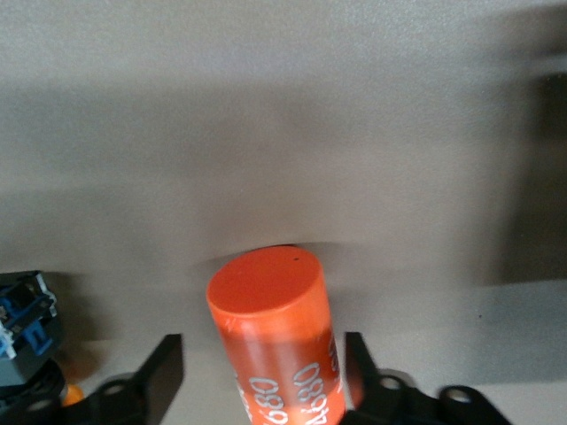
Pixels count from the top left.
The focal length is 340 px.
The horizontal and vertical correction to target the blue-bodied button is 99 mm to the left and 19 mm up.
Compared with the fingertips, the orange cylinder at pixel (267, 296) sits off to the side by 4 mm to the right.
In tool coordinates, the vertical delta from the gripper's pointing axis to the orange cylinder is 37 mm up.
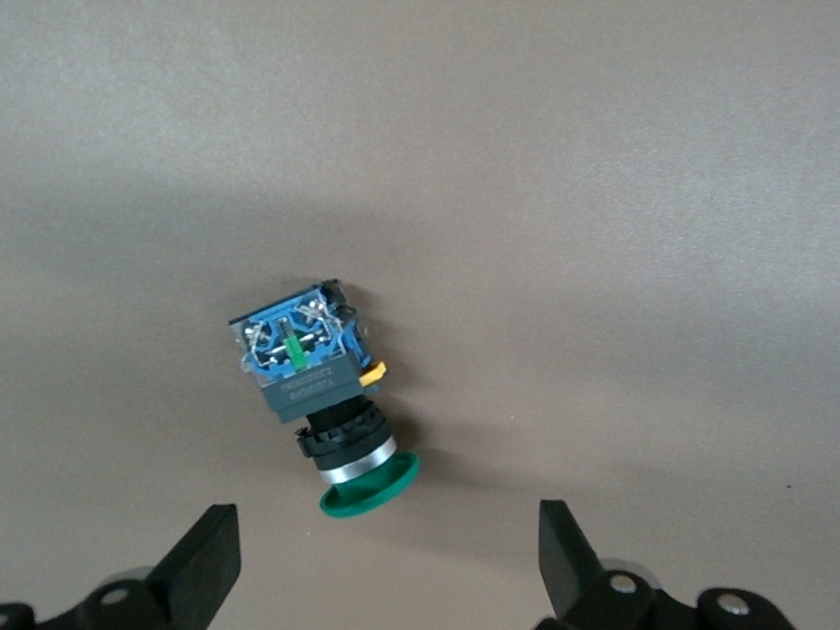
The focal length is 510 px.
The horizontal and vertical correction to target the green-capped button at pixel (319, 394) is 24 mm to the left and 37 mm up.
